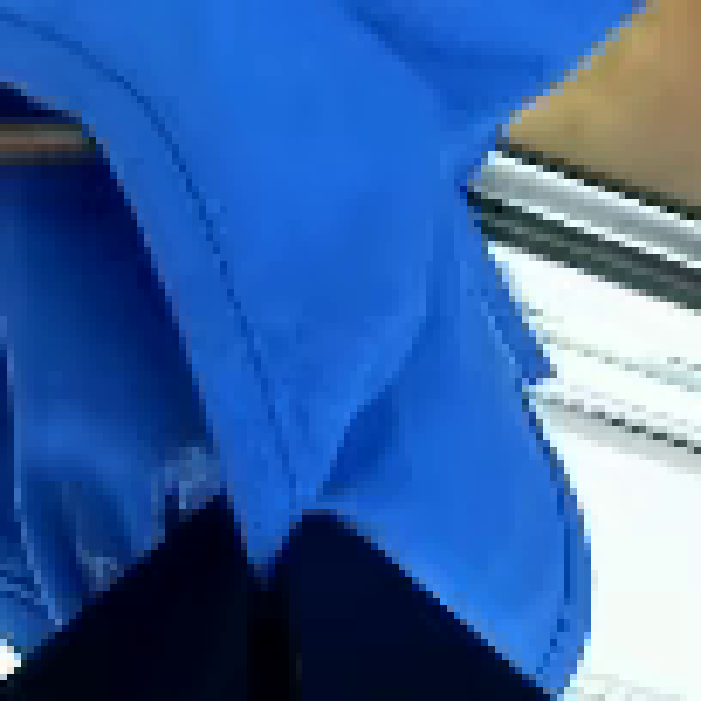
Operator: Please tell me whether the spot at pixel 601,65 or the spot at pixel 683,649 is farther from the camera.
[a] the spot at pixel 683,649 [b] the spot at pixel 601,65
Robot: a
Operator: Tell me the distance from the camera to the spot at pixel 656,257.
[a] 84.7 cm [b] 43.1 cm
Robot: b
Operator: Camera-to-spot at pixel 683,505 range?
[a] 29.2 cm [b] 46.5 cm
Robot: b
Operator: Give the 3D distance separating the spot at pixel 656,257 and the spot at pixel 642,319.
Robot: 1.8 cm
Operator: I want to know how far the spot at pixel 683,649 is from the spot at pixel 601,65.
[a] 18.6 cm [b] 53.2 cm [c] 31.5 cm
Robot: a
